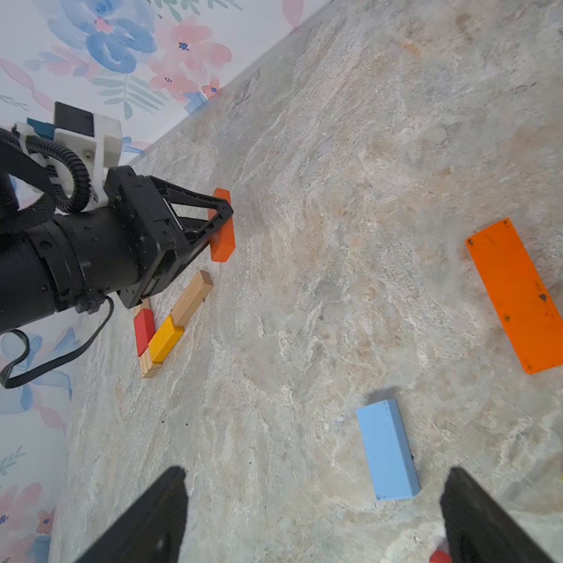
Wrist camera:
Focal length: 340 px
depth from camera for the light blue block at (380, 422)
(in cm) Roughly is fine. 25cm
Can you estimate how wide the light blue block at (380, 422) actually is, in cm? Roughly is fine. 3cm
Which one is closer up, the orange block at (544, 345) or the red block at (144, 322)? The orange block
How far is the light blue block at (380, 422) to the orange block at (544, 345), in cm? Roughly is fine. 12cm
